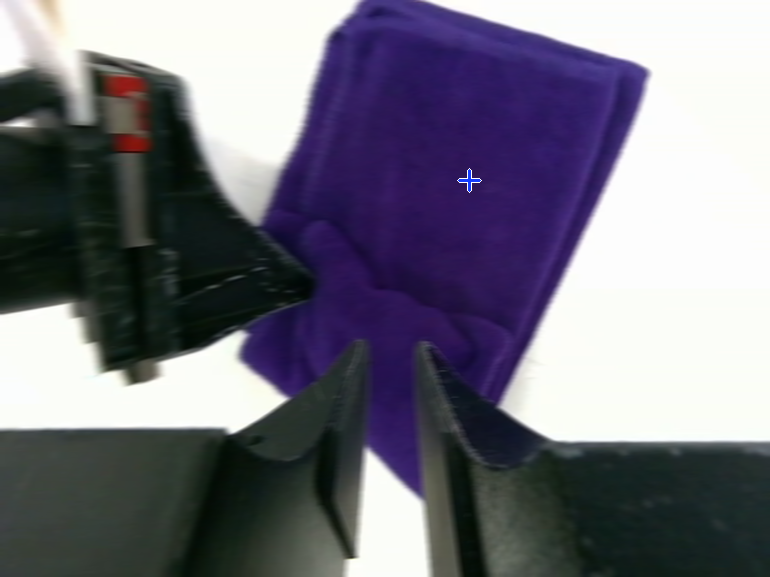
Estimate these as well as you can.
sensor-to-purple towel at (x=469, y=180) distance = 0.237 metres
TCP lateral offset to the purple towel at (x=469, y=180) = 0.039 metres to the right
